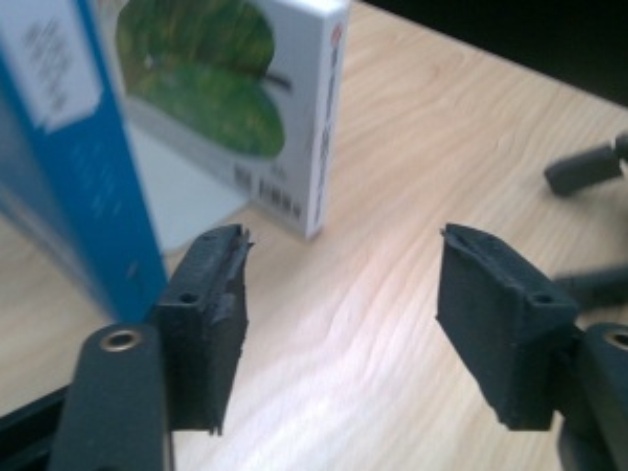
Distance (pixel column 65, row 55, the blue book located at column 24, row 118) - 20 millimetres
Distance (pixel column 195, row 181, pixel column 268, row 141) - 73 millimetres
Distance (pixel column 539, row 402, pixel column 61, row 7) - 132 millimetres
